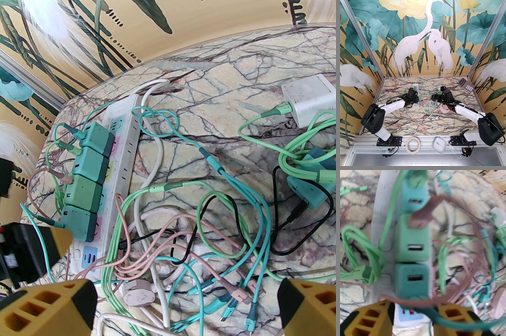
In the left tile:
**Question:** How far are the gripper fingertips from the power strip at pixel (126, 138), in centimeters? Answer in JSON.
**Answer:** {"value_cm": 26.5}

